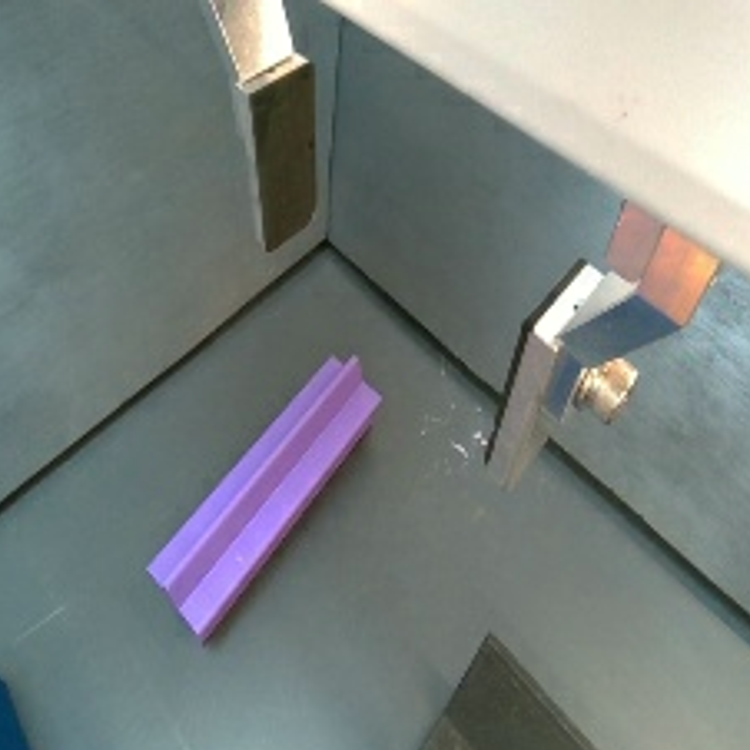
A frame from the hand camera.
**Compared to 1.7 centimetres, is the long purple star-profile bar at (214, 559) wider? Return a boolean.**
true

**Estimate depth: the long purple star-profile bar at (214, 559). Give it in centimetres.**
about 27 centimetres

